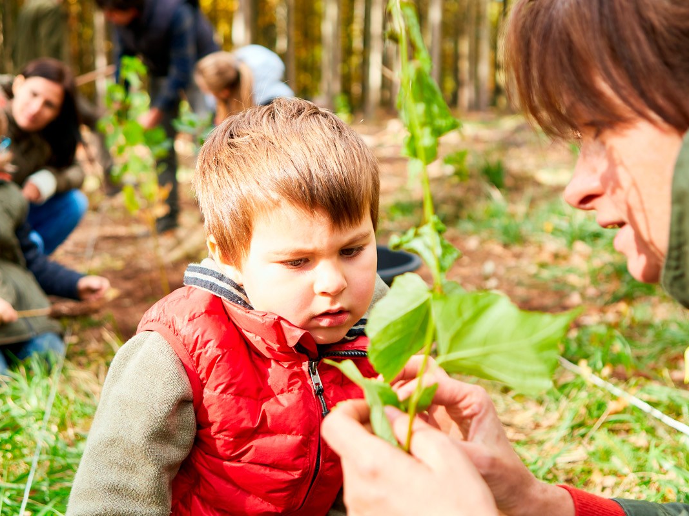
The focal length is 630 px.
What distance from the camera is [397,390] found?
91 cm

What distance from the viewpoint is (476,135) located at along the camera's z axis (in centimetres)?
986

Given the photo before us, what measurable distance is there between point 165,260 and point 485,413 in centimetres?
391

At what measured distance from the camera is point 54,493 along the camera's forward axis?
5.88 feet

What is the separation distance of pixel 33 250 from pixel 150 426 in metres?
2.36

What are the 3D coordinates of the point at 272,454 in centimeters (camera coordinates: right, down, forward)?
(-15, 41, 132)

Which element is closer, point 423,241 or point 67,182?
point 423,241

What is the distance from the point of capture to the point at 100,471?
48.5 inches

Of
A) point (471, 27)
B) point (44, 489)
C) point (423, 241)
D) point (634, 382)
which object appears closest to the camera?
point (423, 241)

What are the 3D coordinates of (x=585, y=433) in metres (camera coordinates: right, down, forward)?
(0.84, 0.61, 2.20)

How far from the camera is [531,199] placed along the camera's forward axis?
225 inches

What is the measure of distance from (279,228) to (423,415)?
0.47 m

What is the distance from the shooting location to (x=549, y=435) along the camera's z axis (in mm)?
2220

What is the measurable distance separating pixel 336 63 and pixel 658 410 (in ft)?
39.4

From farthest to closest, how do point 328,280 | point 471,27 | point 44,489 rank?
point 471,27 → point 44,489 → point 328,280

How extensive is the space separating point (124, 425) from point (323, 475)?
0.44m

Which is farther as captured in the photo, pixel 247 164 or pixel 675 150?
pixel 247 164

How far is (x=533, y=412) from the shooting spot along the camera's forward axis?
2.42 m

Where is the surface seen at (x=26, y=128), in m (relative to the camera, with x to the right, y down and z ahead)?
(-1.86, -0.76, 3.66)

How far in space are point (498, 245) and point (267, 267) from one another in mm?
3795

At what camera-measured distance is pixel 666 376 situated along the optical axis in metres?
2.62

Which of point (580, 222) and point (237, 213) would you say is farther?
point (580, 222)

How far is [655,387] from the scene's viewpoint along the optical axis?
2365 mm
